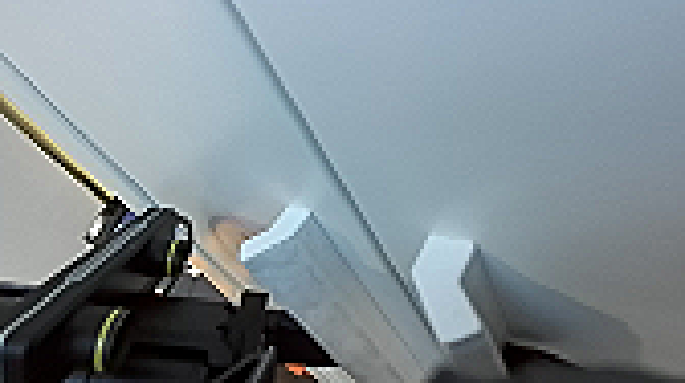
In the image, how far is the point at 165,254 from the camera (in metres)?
0.19

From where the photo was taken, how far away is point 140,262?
17.9 centimetres

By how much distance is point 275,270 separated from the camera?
0.480 feet

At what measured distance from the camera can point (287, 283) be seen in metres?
0.15
